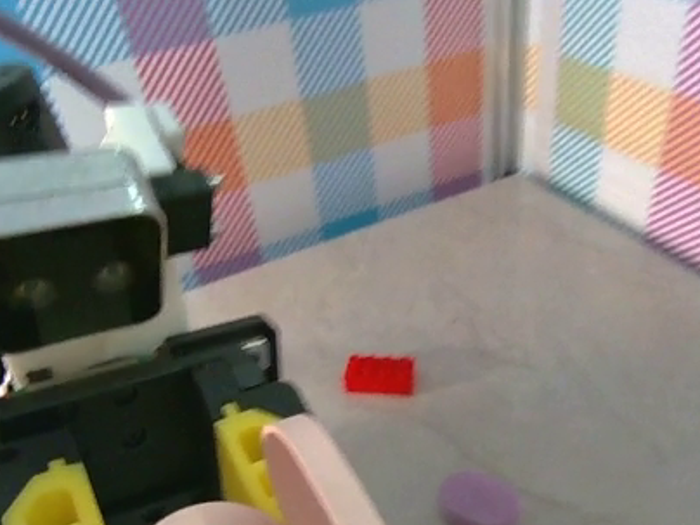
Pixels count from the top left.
(1) is the camera less than 1 meter away from pixel <460, 395>
Reply YES or NO.
Solution: YES
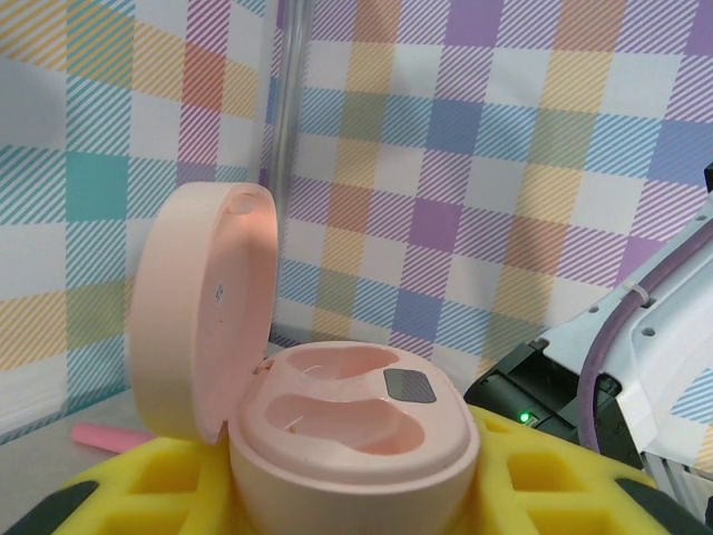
(2) is the camera less than 0.1 meters away from pixel <421, 392>
Reply YES or NO.
Solution: YES
